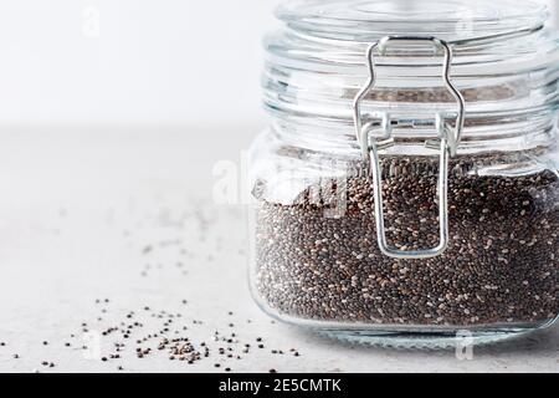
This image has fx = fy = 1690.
Is the metal clasp more distant from the camera than 700 mm? no
farther from camera: pixel [277, 121] or pixel [122, 245]? pixel [122, 245]
What distance is pixel [393, 333] from the camera at? 516 mm
Depth reading at pixel [496, 120]? 513 mm
Between pixel [277, 121] and the metal clasp at [386, 141], what's the distance? 53 mm
Distance, pixel [122, 245] to pixel [496, 120]? 189 mm
